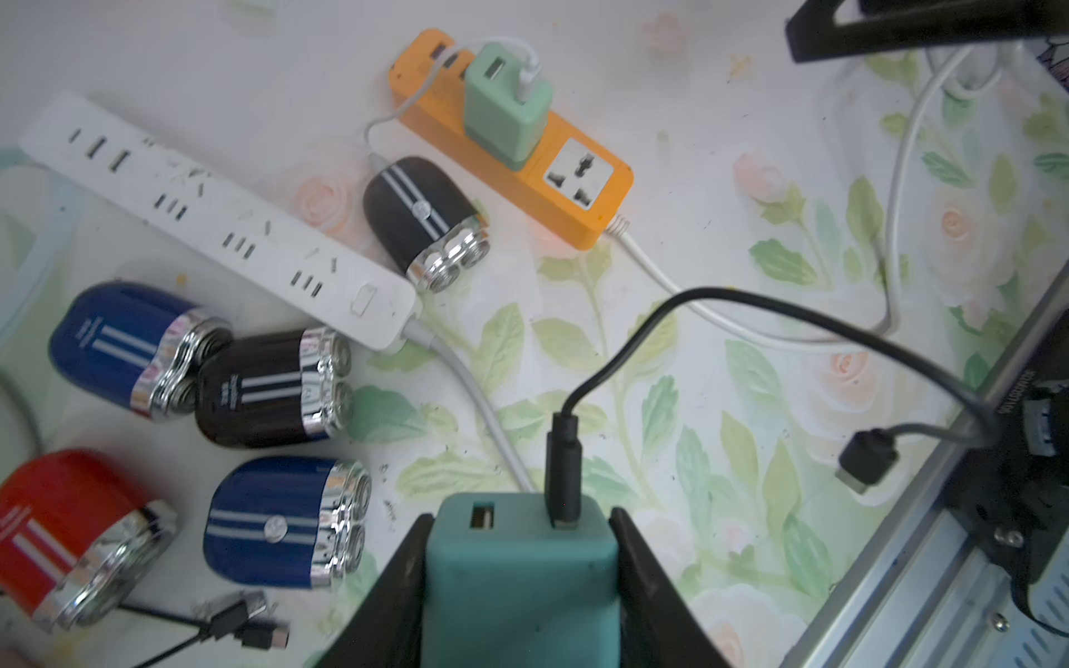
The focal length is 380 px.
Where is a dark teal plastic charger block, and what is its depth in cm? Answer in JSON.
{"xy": [520, 590], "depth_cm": 7.4}
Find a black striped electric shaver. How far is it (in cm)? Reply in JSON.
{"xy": [425, 214], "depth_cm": 20.9}
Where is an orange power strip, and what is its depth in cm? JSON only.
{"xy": [523, 185], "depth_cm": 22.4}
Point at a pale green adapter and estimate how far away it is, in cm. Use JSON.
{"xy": [503, 109], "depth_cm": 18.1}
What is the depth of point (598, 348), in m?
0.240
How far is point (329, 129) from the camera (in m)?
0.246
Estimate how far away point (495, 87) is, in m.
0.180
